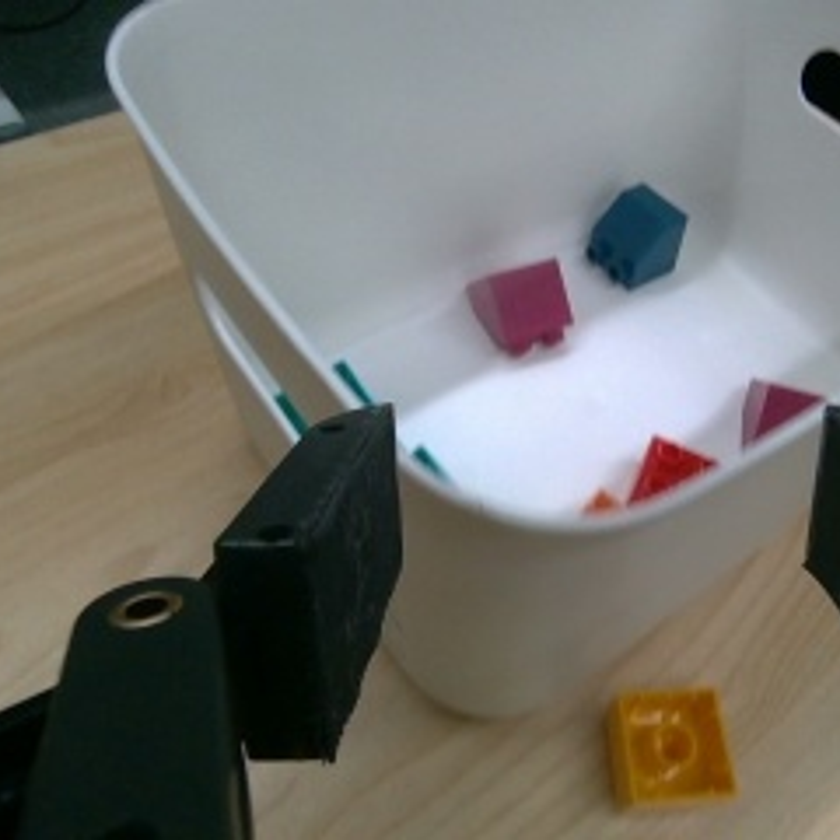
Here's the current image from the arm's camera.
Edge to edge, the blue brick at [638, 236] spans 1.5 inches.
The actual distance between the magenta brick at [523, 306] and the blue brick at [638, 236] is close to 2.8 inches.
